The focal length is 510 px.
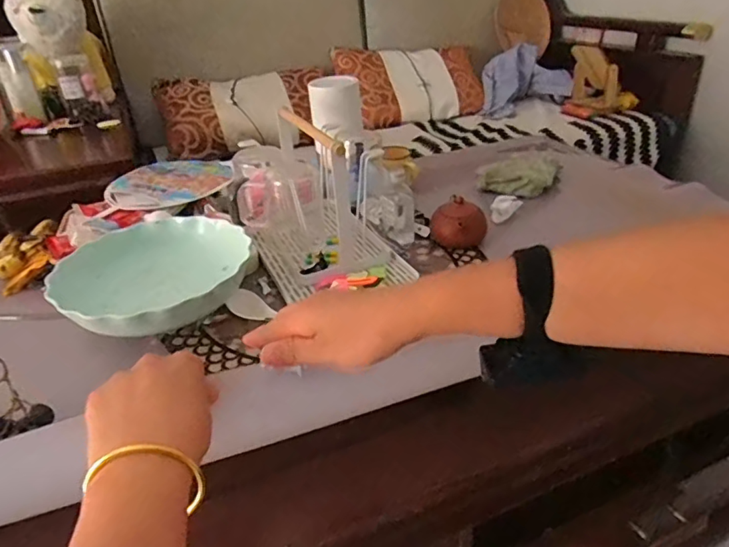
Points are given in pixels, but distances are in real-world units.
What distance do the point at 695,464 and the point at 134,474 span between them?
745 mm

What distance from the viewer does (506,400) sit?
47.5cm

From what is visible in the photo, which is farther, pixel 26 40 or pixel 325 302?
pixel 26 40

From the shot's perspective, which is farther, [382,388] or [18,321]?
[18,321]

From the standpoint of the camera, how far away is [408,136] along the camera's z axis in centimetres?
159.1

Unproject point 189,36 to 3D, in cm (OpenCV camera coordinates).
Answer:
(-62.0, -83.6, 181.9)

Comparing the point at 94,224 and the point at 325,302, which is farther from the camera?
the point at 94,224

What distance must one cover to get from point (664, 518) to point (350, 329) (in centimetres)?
62.2

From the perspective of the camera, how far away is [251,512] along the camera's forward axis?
1.411 ft

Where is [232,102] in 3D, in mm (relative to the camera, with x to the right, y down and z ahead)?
(-386, -499, 1503)

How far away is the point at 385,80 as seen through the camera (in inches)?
66.95

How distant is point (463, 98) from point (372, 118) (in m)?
0.35

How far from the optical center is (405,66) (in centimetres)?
173.7

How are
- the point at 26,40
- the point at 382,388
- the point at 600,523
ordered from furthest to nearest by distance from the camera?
the point at 26,40, the point at 600,523, the point at 382,388

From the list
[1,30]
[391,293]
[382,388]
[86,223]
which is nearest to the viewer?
[391,293]

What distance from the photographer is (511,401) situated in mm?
474

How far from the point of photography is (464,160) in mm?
1223

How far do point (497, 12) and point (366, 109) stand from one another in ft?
2.13

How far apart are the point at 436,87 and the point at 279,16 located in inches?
25.52

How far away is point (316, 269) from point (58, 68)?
0.97 metres

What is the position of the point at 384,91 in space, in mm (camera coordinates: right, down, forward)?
(67, -600, 1695)

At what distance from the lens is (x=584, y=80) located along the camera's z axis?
173.5 centimetres

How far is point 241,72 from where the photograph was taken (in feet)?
6.42
